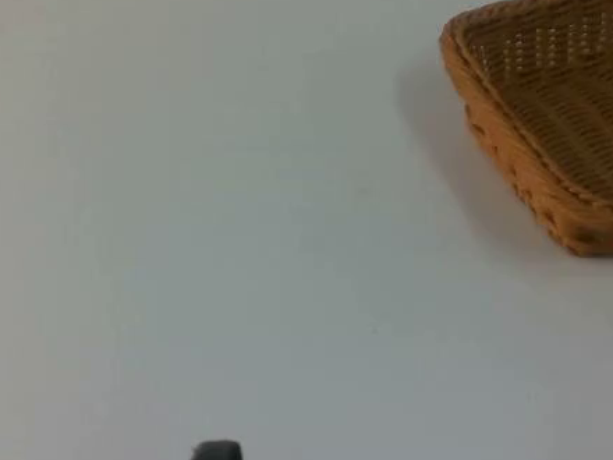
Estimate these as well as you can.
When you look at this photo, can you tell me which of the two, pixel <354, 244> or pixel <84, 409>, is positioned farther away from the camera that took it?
pixel <354, 244>
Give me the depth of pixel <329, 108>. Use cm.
about 62.3 centimeters
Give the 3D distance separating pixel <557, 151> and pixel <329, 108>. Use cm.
about 16.0 centimeters
